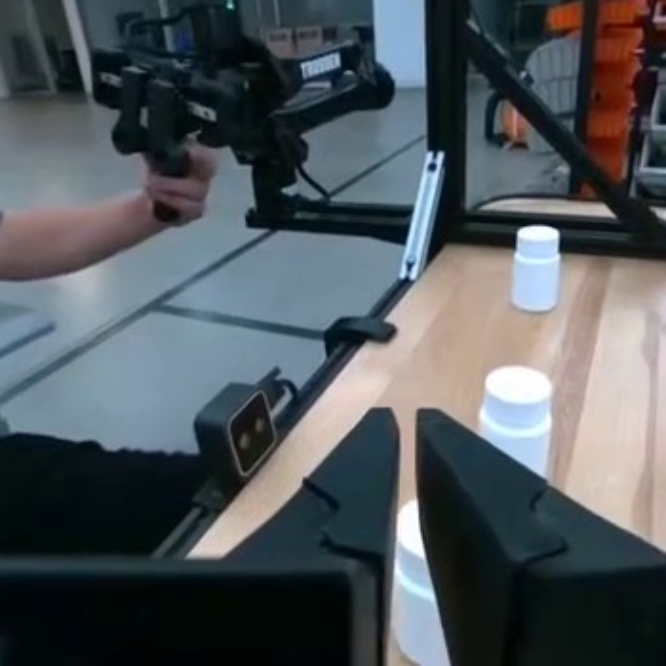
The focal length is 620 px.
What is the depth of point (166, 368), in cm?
208.5
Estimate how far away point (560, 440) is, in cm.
39.9
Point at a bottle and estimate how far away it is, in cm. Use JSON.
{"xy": [535, 263], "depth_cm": 53.5}
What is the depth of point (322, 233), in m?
0.796
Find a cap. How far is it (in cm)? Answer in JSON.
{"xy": [518, 389], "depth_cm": 33.3}
